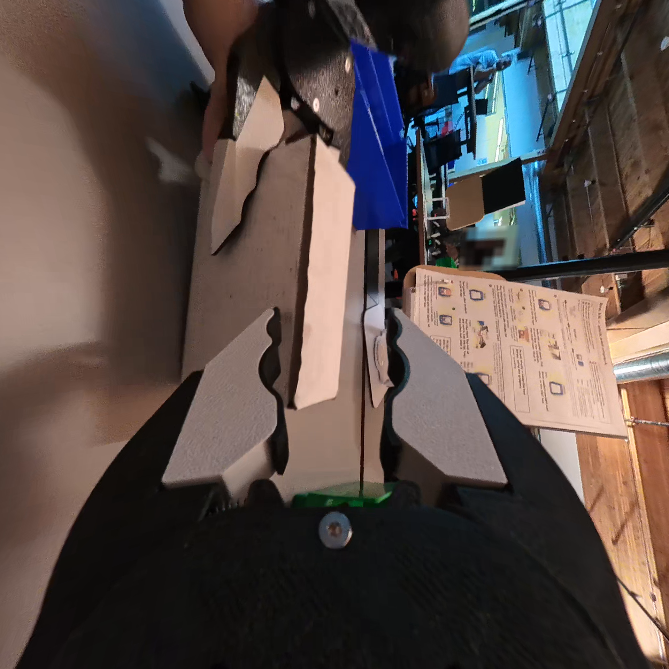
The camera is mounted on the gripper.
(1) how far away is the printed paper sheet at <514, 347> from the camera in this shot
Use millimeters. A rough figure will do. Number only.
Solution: 557
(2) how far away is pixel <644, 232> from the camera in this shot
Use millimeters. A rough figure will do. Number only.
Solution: 4037
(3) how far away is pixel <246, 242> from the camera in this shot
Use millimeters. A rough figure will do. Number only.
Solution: 176
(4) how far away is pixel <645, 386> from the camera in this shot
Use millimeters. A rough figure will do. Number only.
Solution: 3981
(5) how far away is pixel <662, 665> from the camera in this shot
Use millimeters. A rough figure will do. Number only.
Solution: 4016
